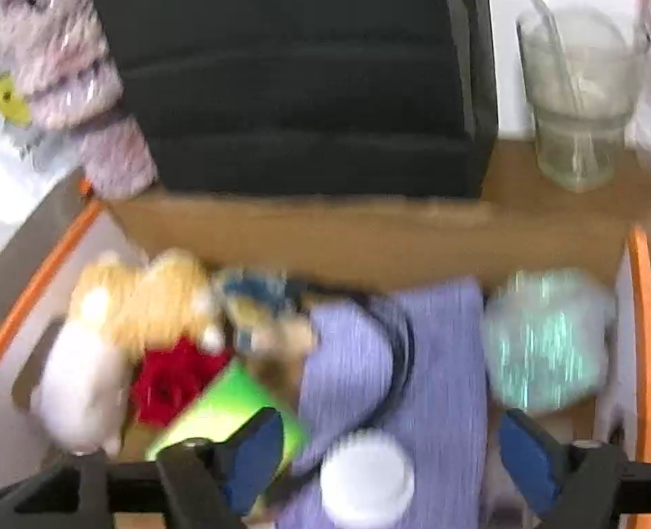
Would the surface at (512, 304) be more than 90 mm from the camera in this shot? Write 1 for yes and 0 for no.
1
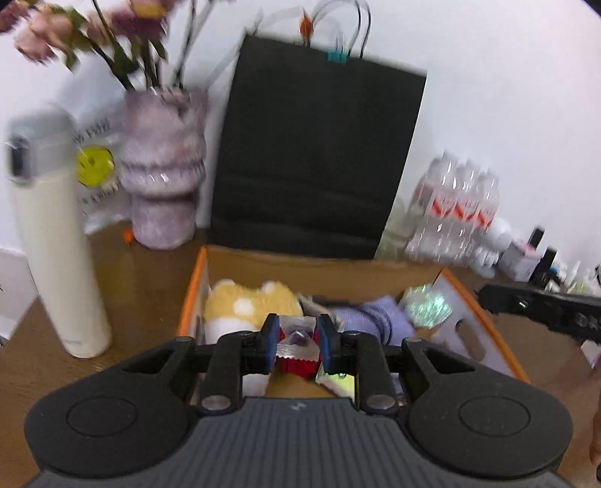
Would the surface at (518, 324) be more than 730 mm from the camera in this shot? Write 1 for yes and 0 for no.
0
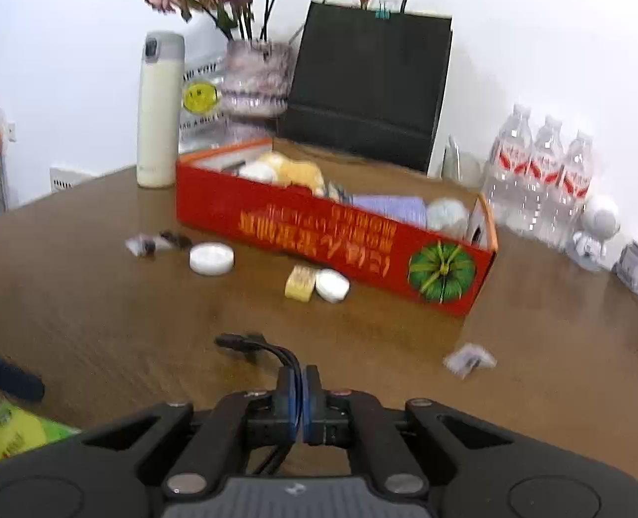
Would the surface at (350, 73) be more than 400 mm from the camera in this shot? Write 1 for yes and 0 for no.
1
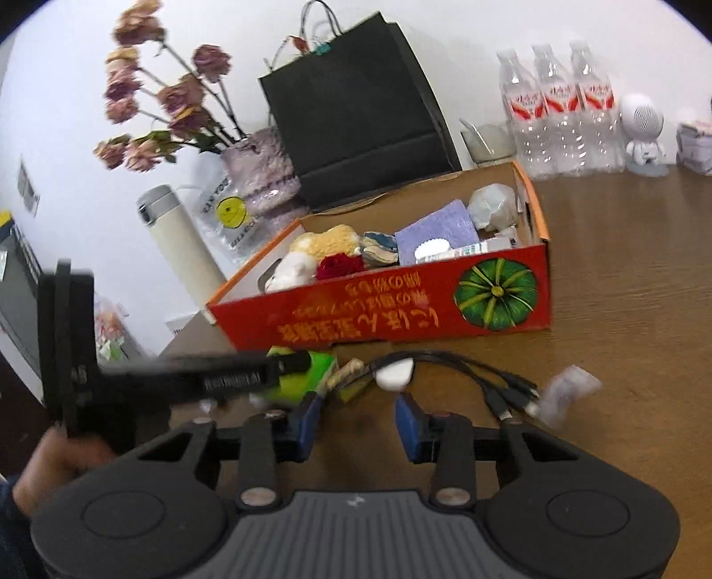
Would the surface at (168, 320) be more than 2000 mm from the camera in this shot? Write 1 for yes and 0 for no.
0
